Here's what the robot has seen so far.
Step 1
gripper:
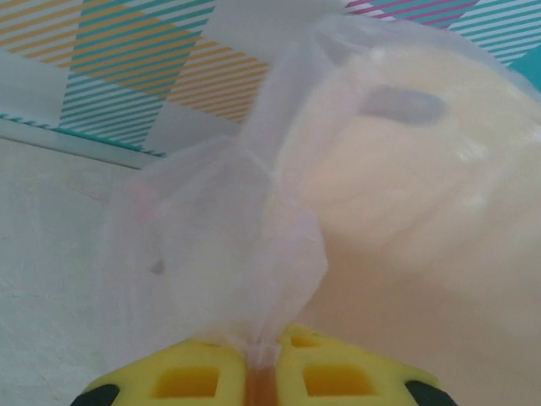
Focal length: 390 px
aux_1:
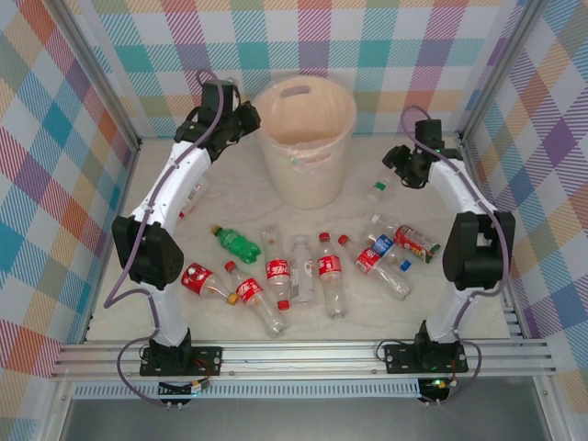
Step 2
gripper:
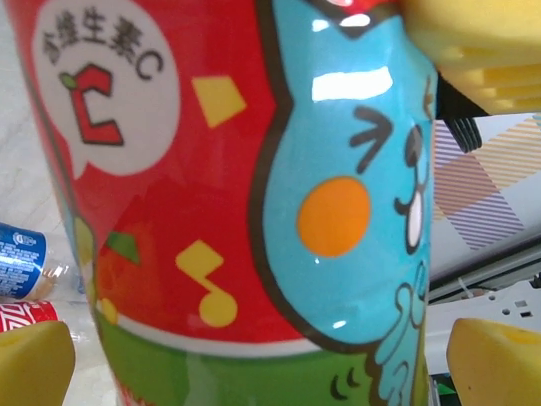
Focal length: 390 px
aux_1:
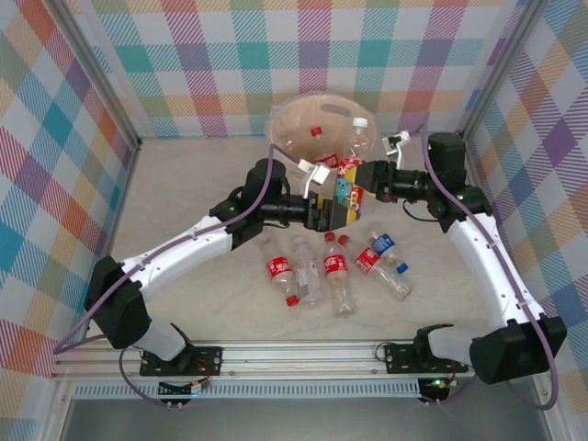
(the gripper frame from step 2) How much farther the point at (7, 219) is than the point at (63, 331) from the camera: 271 mm.
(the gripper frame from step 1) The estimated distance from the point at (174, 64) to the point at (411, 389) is 329 mm.
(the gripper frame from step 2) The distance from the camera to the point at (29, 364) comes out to 76 mm.
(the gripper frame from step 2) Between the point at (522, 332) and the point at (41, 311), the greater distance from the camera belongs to the point at (41, 311).
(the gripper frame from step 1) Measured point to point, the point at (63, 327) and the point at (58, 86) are 213 mm apart.
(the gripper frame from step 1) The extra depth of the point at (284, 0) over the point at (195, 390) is 216 mm.
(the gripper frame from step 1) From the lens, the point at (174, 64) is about 336 mm away.
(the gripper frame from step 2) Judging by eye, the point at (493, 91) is 68 mm from the camera.
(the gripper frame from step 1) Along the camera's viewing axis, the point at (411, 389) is 62 mm out.
